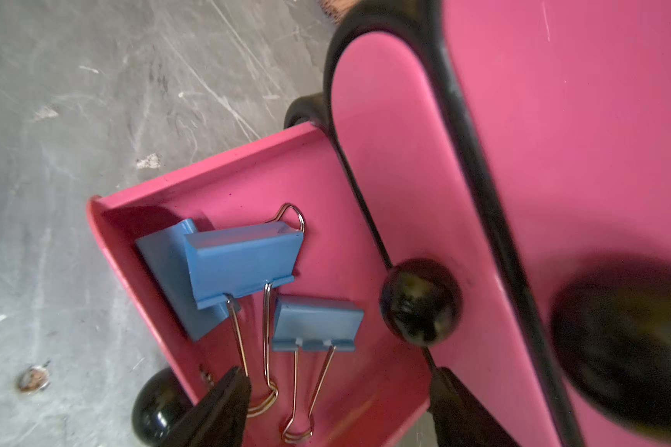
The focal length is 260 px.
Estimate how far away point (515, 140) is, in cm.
6.4
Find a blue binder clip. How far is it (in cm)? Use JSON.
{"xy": [313, 323], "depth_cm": 15.2}
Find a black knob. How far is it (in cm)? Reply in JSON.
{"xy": [421, 294], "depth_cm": 9.1}
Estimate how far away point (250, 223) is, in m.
0.15
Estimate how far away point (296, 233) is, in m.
0.14
